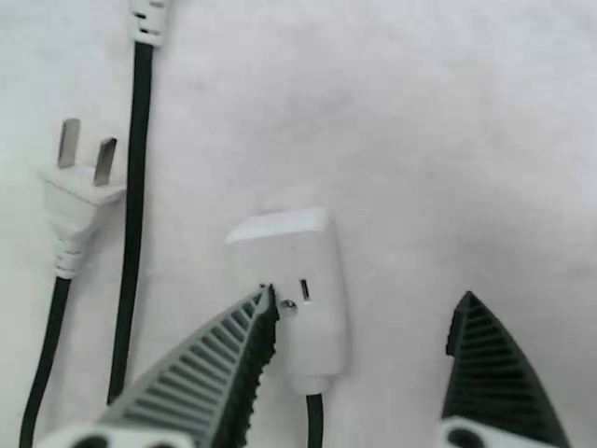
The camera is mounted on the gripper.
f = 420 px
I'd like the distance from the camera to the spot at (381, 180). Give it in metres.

0.122 meters

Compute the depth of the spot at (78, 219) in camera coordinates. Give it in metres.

0.127 meters

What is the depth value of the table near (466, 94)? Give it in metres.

0.113 meters

